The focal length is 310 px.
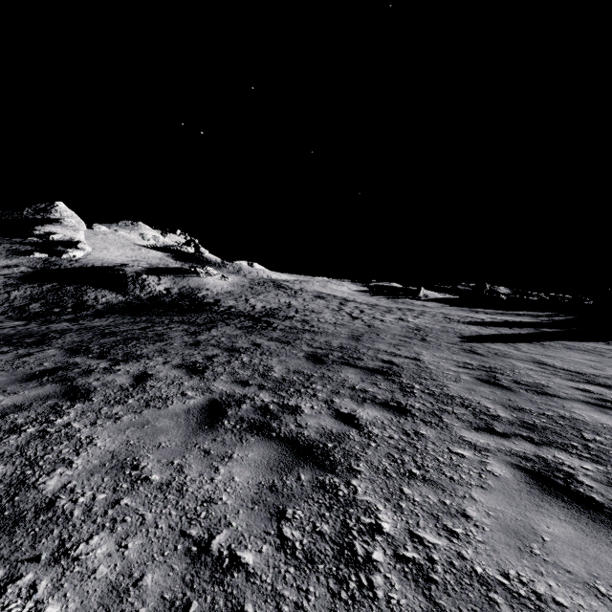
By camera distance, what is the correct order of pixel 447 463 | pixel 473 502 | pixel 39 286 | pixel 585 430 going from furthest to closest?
pixel 39 286
pixel 585 430
pixel 447 463
pixel 473 502

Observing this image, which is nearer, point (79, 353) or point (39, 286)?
point (79, 353)

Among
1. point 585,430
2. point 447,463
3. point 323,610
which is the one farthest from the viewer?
point 585,430

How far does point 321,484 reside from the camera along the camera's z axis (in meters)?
2.84

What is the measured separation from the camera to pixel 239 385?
5.71 meters

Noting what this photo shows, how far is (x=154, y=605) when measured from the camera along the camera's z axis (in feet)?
5.58

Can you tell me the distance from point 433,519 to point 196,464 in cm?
223

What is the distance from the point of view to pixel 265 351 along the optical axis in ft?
28.9

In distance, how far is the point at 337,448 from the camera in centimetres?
352

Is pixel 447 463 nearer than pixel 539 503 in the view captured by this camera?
No

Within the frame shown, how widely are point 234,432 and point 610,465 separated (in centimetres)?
441

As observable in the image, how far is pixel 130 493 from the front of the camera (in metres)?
2.63

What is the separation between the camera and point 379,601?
1.76 m

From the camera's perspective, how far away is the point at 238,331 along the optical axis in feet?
41.5

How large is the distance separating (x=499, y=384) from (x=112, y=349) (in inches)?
386

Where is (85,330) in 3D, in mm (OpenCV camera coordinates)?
(-9032, 999, 12539)

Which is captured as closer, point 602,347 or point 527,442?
point 527,442

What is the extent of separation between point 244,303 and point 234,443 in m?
24.4

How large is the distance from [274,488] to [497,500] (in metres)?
1.97

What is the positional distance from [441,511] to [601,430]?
3.76 m

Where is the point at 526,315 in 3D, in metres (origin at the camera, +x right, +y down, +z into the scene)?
(25.68, 1.06, 35.66)

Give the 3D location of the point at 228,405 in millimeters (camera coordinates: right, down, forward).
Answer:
(-1200, 1538, 4711)

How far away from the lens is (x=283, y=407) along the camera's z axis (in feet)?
15.5
